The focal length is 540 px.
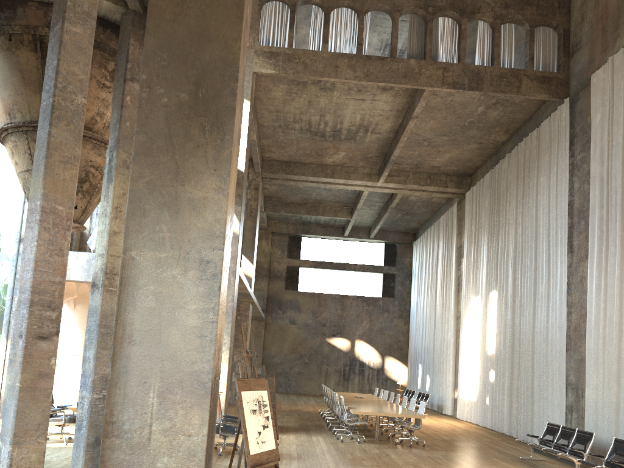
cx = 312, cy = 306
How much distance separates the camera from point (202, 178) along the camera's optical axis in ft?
19.3

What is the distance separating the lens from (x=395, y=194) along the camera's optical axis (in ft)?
74.5

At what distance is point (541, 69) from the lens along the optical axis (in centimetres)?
1399

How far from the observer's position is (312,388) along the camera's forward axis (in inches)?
1147

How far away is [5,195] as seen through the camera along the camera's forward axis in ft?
172

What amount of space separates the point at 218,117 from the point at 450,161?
15170mm

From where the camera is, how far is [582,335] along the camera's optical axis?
1212 cm

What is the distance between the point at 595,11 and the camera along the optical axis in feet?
41.2

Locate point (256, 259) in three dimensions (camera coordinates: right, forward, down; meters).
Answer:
(-3.03, 29.38, -2.55)

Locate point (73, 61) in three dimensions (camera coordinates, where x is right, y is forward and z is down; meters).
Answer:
(-2.35, 5.27, -2.41)

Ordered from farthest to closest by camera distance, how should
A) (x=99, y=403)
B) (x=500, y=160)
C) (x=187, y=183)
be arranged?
(x=500, y=160), (x=99, y=403), (x=187, y=183)

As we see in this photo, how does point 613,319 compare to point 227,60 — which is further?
point 613,319

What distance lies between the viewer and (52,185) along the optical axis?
510 cm

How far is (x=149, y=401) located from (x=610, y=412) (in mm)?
9150

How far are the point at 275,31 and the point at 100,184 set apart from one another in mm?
7648

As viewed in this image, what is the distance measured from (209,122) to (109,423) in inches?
135

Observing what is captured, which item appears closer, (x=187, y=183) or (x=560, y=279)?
(x=187, y=183)

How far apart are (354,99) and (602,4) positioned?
6.34 meters

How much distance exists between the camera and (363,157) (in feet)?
64.6

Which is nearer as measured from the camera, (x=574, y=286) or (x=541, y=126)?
(x=574, y=286)

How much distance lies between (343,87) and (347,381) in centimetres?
1771

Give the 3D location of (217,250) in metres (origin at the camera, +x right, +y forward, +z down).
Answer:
(-1.02, 5.82, -0.61)

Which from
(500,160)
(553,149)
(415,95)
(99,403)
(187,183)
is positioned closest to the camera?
(187,183)
